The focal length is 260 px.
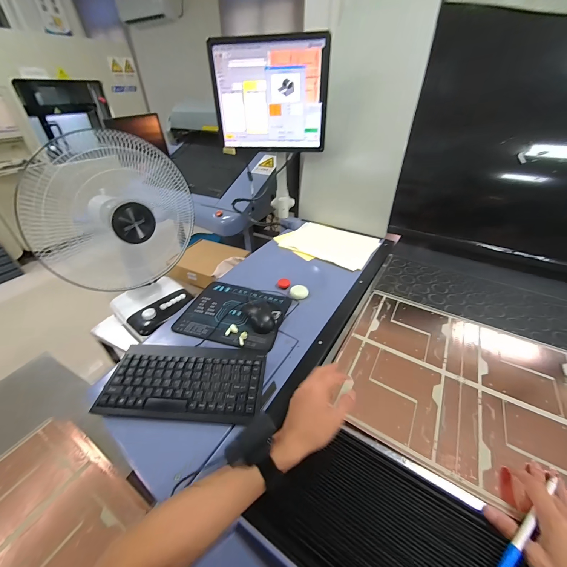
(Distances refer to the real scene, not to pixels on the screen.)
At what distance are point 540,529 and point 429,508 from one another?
0.392 ft

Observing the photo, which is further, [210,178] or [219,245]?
[210,178]

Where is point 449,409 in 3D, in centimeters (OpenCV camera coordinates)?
(29.8, 22.6, 46.3)

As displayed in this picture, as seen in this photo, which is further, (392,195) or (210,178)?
(210,178)

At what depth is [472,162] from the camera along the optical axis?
53.56 inches

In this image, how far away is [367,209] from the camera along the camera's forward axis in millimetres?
971

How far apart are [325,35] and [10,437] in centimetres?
141.9

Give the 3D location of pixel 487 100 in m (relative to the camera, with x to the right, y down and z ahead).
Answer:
(0.957, -0.859, 1.209)

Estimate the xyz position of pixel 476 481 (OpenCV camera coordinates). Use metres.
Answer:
(0.284, 0.291, 0.378)

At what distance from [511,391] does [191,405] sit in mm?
598

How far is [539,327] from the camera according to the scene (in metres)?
0.614

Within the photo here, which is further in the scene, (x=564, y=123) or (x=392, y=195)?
(x=564, y=123)

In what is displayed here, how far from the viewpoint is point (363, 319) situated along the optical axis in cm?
63.9

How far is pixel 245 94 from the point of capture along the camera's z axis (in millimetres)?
827

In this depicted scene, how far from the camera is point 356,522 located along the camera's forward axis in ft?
1.156

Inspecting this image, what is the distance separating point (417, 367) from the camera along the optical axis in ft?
1.751

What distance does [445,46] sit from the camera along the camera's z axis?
1180 mm

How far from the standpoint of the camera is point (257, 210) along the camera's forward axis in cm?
165.3

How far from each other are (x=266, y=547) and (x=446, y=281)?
752mm

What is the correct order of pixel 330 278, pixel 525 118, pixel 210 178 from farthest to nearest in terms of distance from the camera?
pixel 210 178, pixel 525 118, pixel 330 278

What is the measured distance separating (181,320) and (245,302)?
0.166m

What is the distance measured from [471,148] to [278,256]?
1.253 m

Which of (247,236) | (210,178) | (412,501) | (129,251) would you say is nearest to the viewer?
(412,501)
